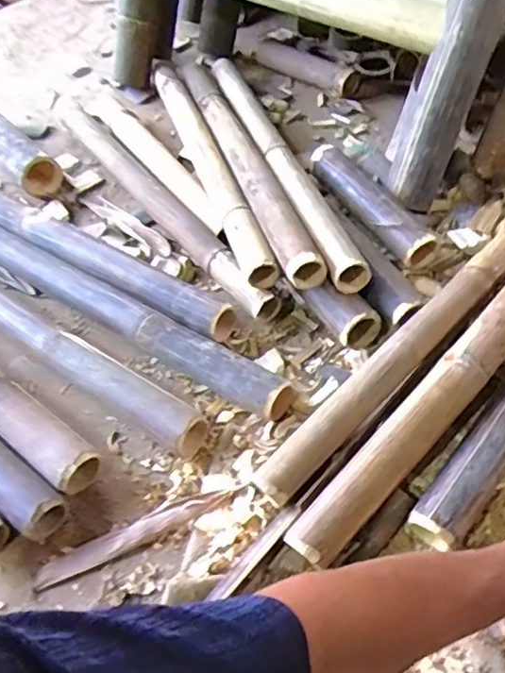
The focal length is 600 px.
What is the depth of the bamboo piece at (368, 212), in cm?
88.9
